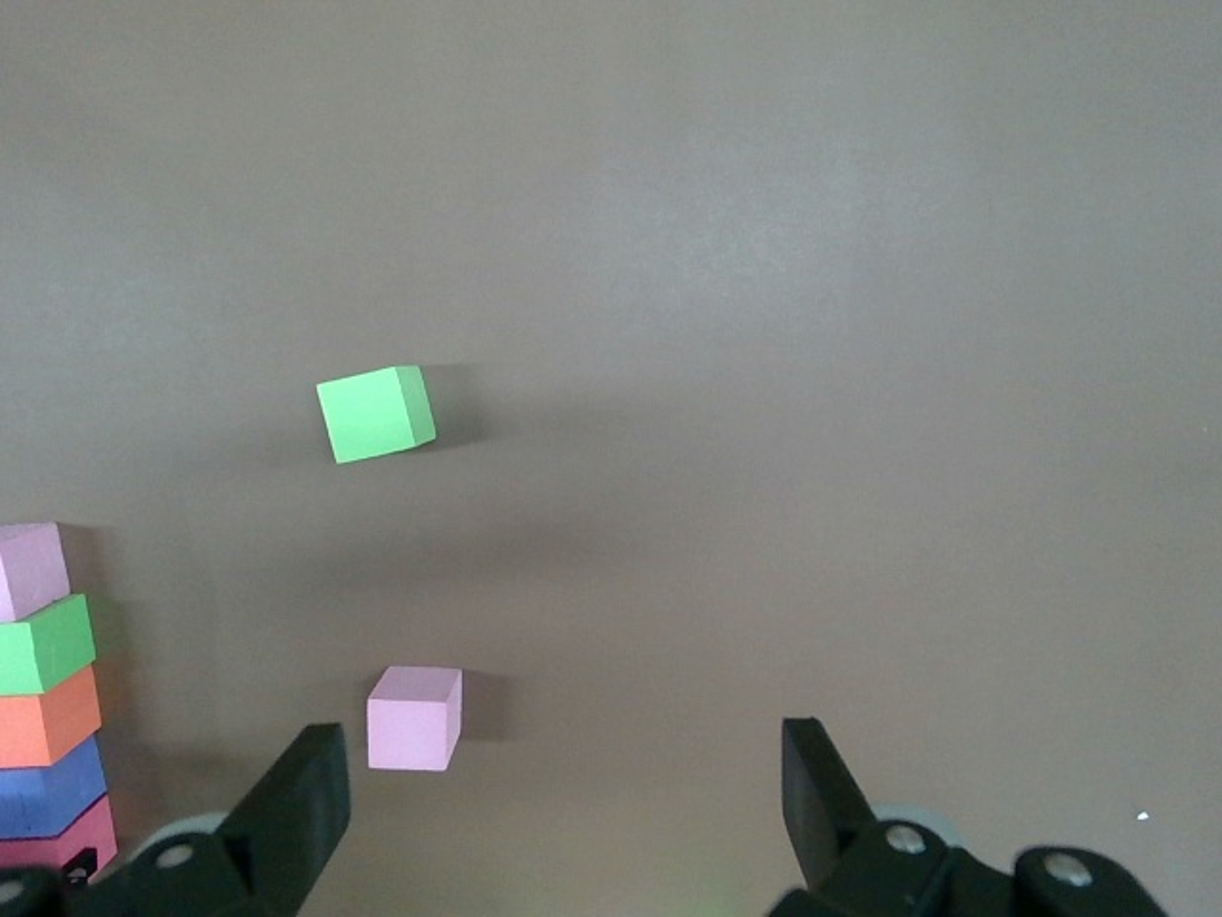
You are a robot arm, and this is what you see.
distance from the pale pink block at (x=31, y=553) to the green block at (x=375, y=411) is roughly 0.314 m
The real width of the green block at (x=375, y=411) is roughly 0.074 m.
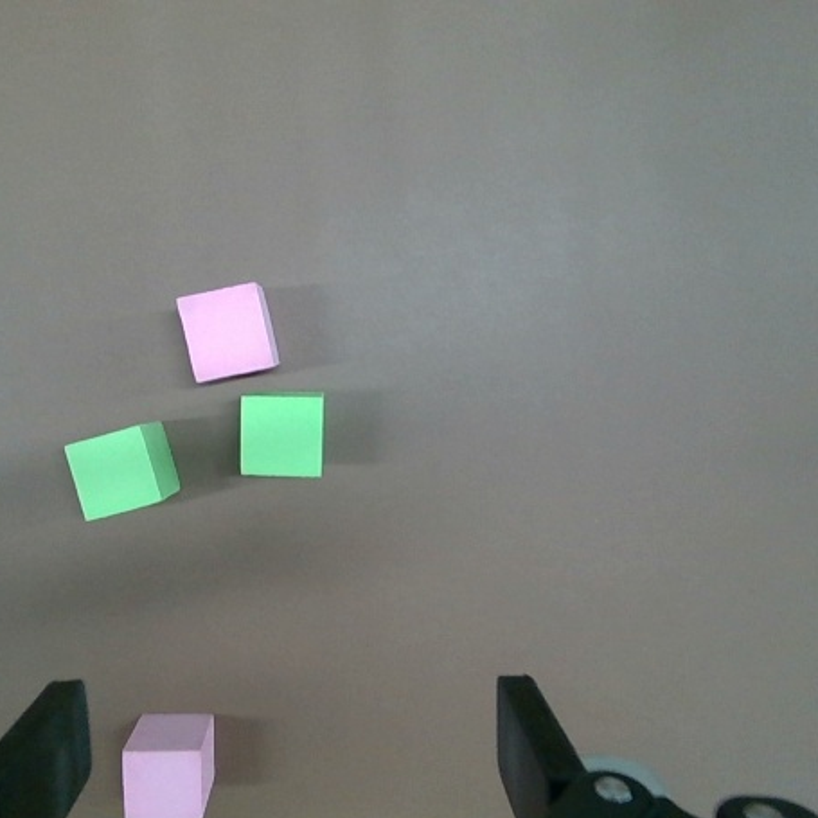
distance from the green block at (x=123, y=468) to the pale pink block at (x=169, y=750) is roughly 0.227 m
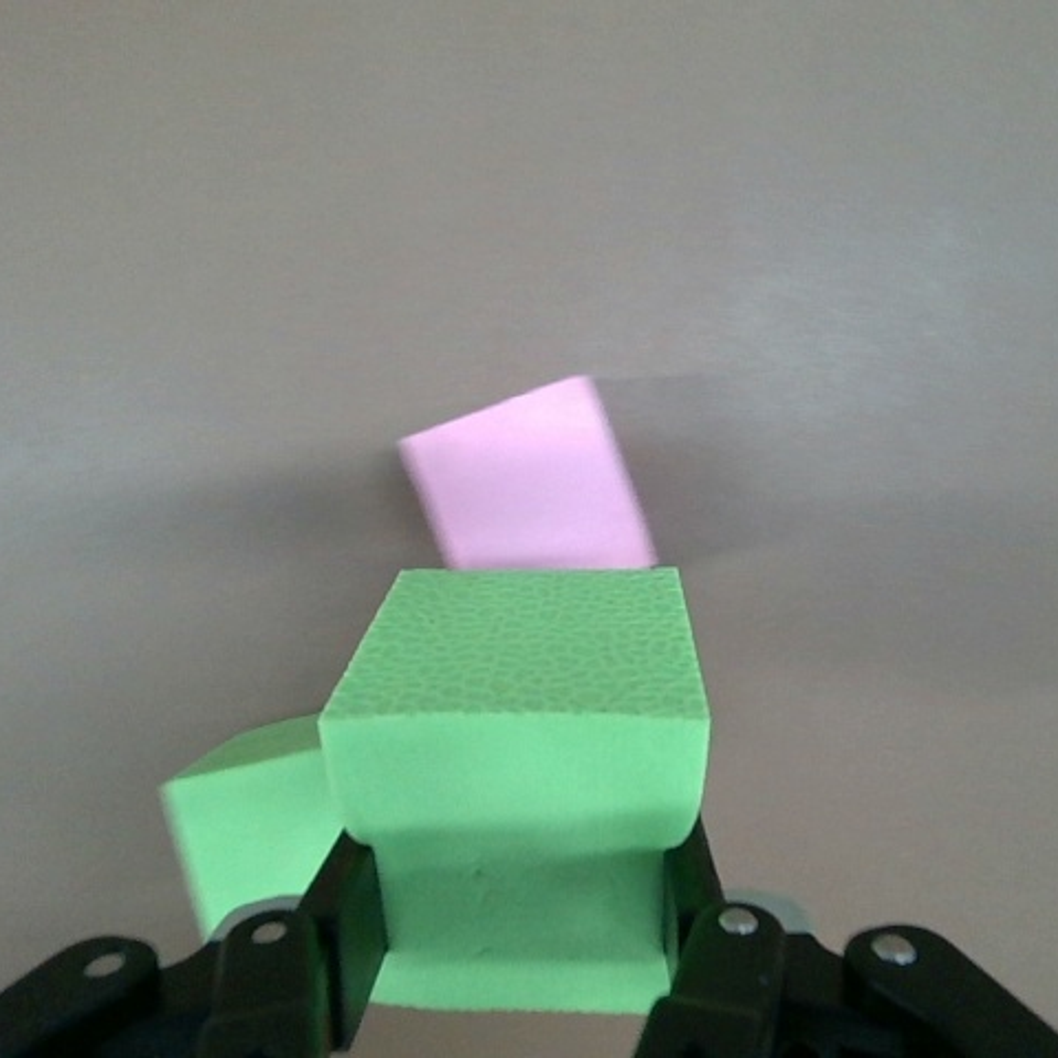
distance from the pale pink block at (x=521, y=483) to the green block at (x=516, y=717) is roughly 0.132 m
